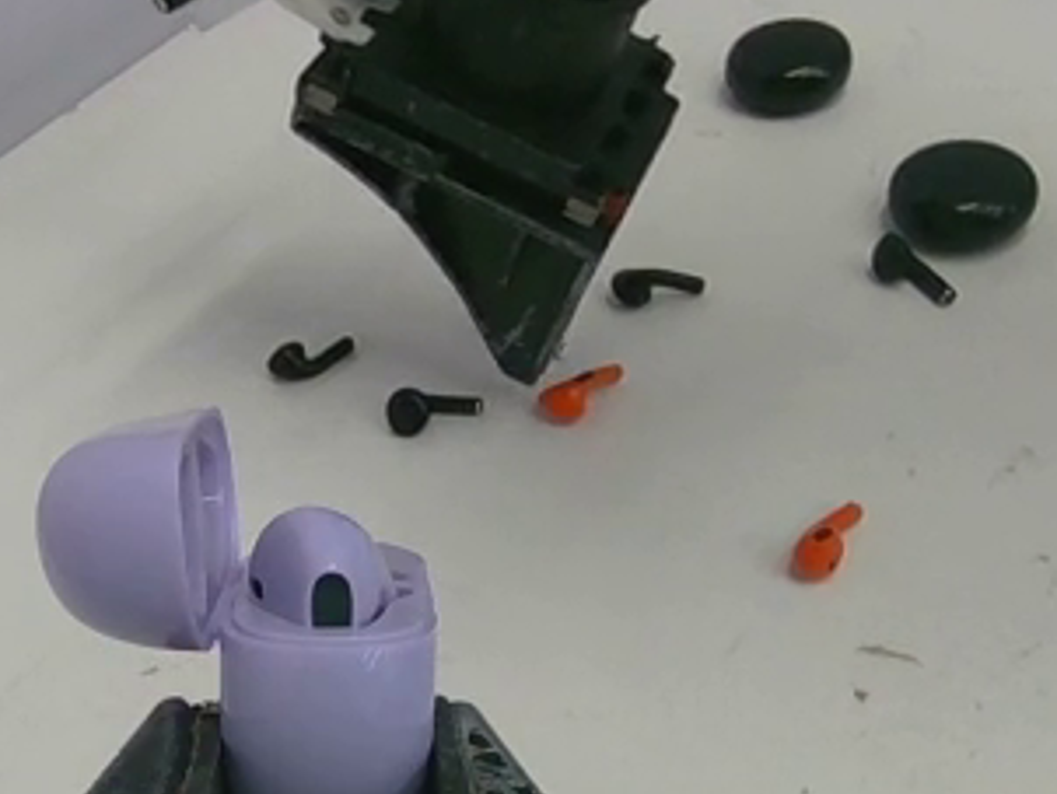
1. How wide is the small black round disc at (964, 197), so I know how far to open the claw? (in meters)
The small black round disc at (964, 197): about 0.048 meters.
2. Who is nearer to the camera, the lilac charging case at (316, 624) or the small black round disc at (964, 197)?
The lilac charging case, by the look of it.
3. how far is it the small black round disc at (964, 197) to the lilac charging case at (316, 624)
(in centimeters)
Roughly 43.3 centimeters in a straight line.
